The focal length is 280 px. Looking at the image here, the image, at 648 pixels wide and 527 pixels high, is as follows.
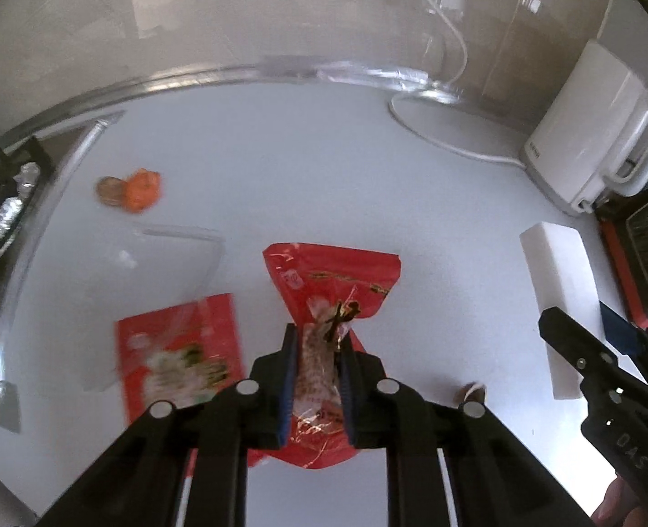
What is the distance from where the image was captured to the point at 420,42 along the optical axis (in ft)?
0.994

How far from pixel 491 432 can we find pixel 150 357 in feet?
0.630

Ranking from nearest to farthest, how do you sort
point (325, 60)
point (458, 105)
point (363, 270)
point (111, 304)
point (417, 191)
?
point (363, 270) → point (111, 304) → point (417, 191) → point (325, 60) → point (458, 105)

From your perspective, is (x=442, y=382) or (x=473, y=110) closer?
(x=442, y=382)

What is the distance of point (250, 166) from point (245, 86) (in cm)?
19.5

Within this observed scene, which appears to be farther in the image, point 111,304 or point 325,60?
point 325,60

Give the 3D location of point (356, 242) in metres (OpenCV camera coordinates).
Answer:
(0.025, -0.017, 0.220)

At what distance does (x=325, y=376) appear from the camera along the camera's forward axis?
0.390 feet

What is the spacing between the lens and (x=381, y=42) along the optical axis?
31.0 cm

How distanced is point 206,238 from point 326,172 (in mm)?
126

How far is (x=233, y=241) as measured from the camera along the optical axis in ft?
0.685

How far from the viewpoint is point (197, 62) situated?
0.314m

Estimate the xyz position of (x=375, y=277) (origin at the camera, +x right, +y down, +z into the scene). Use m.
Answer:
(0.024, 0.007, 0.131)

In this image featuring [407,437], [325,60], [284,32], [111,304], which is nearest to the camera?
[407,437]

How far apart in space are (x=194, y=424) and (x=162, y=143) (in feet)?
1.025

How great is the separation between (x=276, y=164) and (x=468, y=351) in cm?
23.5

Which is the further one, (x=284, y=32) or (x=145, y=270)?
(x=284, y=32)

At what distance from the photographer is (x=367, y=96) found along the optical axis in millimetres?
352

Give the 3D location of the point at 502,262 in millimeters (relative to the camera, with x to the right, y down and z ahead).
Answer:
(171, -2, 229)

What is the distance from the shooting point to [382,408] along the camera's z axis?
7.2 cm

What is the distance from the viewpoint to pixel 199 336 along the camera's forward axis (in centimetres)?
16.8

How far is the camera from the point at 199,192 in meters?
0.231

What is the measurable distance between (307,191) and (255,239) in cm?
6.6
